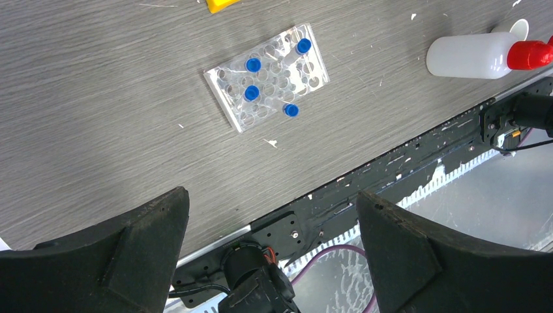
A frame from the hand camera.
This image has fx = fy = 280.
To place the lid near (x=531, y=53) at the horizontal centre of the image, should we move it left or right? left
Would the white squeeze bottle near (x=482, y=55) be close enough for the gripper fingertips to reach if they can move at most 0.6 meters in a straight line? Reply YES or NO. YES
